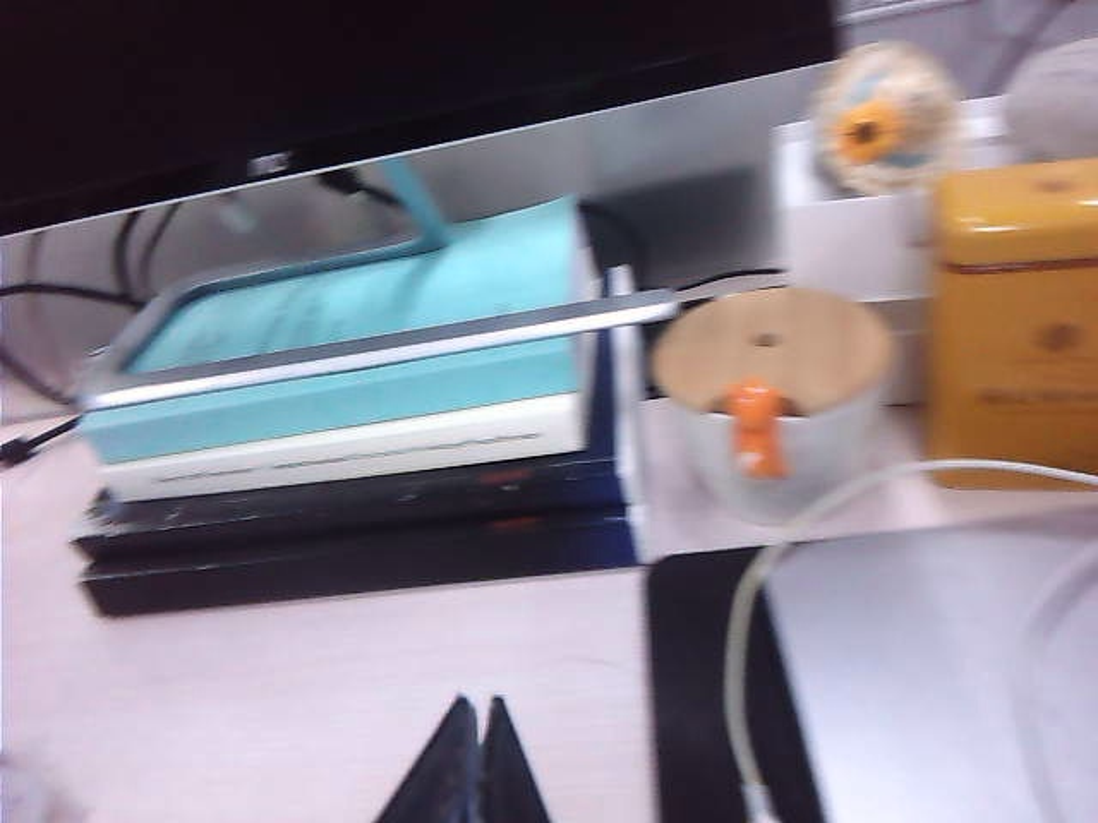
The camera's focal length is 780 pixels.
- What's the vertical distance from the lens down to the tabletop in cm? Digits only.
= 27.6
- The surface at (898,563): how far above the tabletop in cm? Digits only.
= 2.5
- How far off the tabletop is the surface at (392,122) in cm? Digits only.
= 19.2
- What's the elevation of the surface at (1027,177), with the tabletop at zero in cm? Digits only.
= 13.3
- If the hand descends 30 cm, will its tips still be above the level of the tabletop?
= no
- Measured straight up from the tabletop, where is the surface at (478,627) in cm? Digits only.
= 0.0
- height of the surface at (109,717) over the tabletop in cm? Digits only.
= 0.0
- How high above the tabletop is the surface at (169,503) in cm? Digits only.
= 4.9
